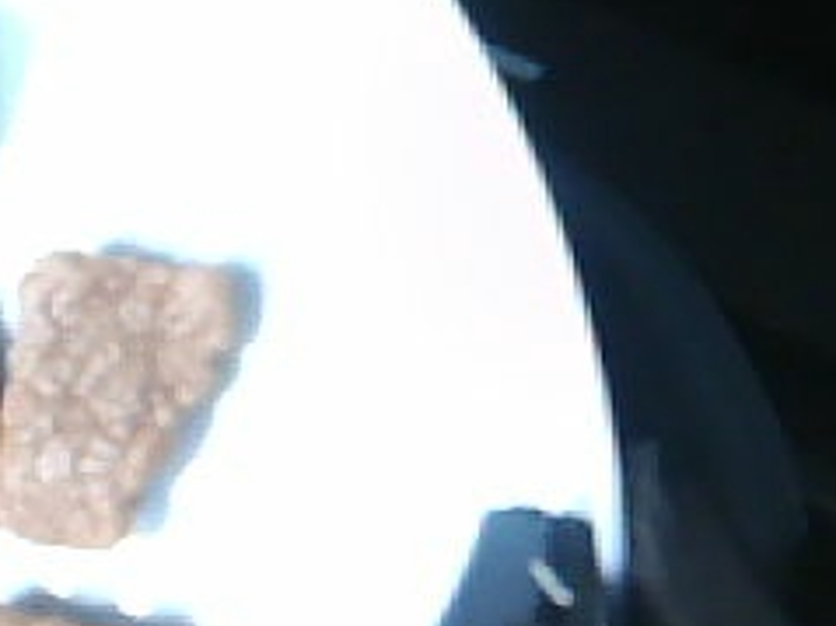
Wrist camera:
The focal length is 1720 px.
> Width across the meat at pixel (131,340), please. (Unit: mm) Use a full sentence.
The true width of the meat at pixel (131,340) is 17 mm.
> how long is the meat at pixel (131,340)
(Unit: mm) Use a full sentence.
Physically, the meat at pixel (131,340) is about 26 mm in length.
